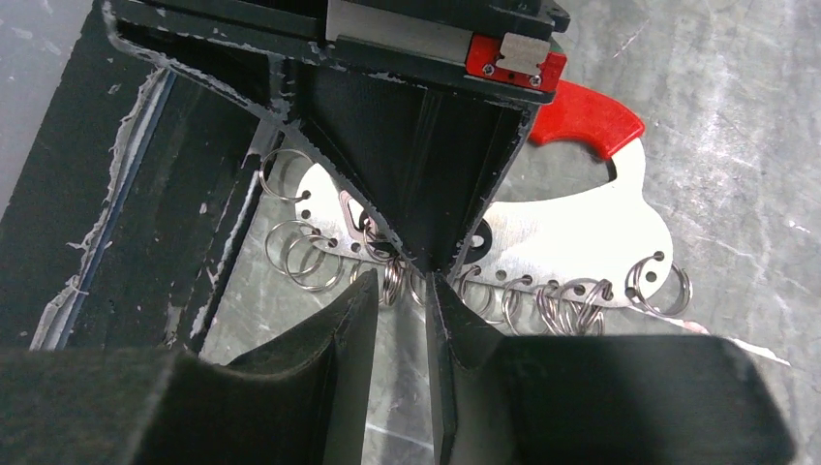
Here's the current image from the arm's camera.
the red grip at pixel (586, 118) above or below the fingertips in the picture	Above.
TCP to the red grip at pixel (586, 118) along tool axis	61 mm.
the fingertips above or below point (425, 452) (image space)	Above.
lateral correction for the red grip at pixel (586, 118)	Right 73 mm.
